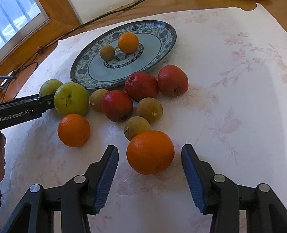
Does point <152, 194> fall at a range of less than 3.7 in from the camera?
no
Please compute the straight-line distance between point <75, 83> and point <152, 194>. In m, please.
Around 0.147 m, point to point.
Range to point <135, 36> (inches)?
Around 8.5 in.
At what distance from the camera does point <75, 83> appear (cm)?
Estimated at 17.6 cm.
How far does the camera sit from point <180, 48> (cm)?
Roughly 20.6 cm.
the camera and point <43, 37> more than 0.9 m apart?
no
